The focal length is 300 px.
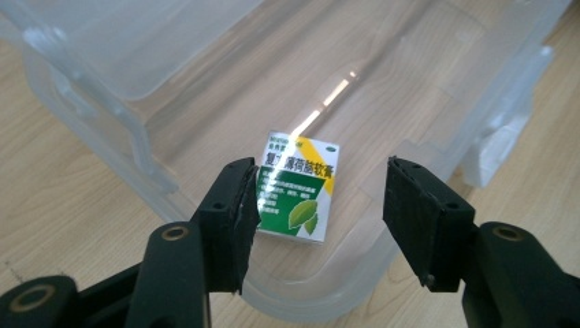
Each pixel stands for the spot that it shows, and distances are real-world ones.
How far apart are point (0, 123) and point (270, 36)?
0.225 meters

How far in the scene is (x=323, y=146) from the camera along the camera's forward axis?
0.185 m

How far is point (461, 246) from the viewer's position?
2.83 inches

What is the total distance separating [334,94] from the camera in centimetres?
25.2

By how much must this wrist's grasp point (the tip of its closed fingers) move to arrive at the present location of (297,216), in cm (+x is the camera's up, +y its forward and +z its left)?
(-2.3, 5.7, 0.5)

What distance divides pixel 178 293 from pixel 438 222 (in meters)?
0.059

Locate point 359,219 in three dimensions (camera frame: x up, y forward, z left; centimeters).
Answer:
(-4.1, 22.0, -5.1)

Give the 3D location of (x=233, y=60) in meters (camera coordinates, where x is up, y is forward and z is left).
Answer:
(0.090, 0.257, 0.050)

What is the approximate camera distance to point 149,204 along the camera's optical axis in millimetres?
209

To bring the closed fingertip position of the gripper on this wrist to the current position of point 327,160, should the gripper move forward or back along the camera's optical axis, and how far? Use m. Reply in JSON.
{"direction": "forward", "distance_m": 0.069}

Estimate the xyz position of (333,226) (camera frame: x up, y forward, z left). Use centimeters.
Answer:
(-4.5, 21.7, -3.1)

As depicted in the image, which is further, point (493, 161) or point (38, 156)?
point (38, 156)

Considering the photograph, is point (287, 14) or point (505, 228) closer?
point (505, 228)

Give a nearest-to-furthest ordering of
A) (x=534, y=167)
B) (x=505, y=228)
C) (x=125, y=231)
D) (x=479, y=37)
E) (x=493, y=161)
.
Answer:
(x=505, y=228) → (x=493, y=161) → (x=125, y=231) → (x=534, y=167) → (x=479, y=37)

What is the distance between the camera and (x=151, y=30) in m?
0.263

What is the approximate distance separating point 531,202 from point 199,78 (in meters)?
0.286

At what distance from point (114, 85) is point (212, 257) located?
0.229 metres

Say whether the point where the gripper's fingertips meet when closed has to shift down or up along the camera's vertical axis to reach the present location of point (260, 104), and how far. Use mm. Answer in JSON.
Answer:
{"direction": "up", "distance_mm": 57}

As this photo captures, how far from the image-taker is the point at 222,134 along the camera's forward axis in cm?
23.5

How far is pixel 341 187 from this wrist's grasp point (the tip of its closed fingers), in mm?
117

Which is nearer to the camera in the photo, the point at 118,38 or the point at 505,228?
the point at 505,228

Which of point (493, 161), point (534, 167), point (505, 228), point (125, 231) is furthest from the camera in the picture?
point (534, 167)

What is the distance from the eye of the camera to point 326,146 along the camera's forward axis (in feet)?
0.606

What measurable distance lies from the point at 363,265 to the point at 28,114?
0.281m

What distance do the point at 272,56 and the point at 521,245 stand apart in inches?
9.35

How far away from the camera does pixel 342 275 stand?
207mm

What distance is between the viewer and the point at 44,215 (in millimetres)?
208
